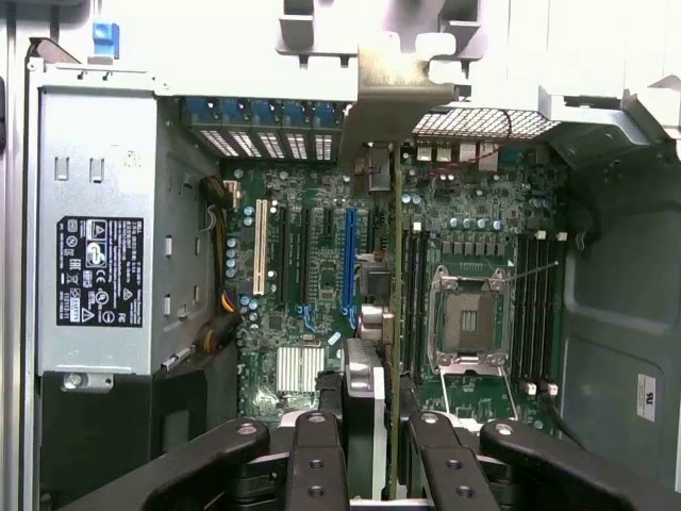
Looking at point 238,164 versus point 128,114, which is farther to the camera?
point 238,164

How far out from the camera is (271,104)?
276 millimetres

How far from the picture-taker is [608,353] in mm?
338

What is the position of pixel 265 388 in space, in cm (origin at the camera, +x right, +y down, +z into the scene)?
(-6.9, 11.9, 39.2)

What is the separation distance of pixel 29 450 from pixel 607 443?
1.350ft

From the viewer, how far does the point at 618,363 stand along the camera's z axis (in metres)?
0.33

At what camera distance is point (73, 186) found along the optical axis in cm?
24.3

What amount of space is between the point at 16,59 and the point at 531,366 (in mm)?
575

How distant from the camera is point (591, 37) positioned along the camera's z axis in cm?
41.5

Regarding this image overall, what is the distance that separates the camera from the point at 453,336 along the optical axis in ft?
1.30

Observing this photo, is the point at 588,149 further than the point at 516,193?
No

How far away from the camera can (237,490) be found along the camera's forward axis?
9.3 centimetres

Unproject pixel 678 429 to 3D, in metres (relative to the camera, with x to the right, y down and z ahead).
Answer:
(0.212, 0.105, 0.259)

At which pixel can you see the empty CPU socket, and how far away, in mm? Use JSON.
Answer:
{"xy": [469, 320], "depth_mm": 397}

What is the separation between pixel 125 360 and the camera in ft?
0.81

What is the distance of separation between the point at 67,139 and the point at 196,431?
0.20 m

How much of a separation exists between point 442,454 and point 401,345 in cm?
31.2

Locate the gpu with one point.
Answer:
(396, 96)

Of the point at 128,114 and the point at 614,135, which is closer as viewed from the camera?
the point at 128,114
